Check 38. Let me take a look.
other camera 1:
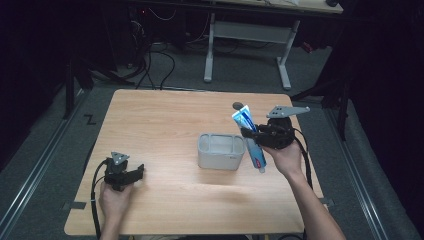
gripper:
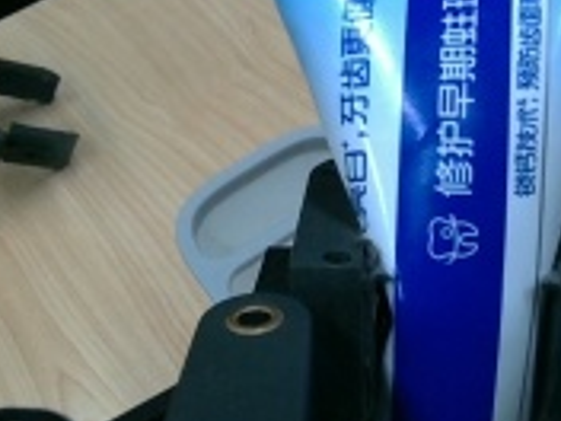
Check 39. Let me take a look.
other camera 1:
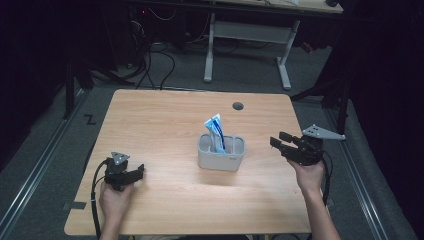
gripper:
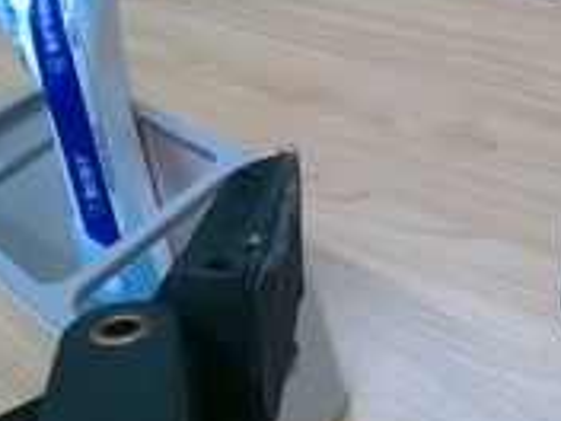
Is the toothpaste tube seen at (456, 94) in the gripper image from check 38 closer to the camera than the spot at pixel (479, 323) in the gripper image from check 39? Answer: yes
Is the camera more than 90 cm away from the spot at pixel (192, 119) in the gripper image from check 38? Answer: no
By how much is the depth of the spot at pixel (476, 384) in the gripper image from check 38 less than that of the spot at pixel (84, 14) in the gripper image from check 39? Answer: 14.2 cm
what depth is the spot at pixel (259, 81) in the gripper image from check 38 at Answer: 46.0 cm
